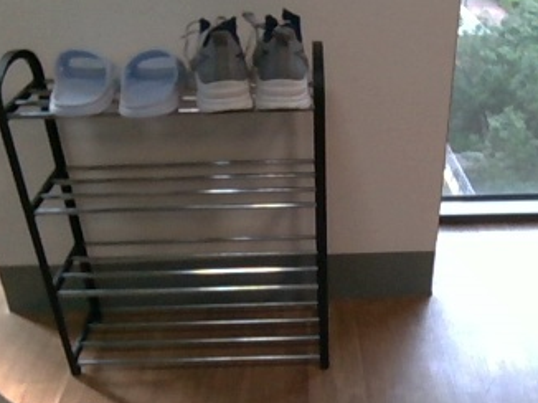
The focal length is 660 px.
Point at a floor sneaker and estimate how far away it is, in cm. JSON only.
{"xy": [281, 63], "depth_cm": 109.7}
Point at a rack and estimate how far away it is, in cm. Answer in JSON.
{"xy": [230, 293], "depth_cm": 144.7}
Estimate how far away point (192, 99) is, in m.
1.141
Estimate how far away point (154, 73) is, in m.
1.120
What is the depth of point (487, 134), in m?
1.698
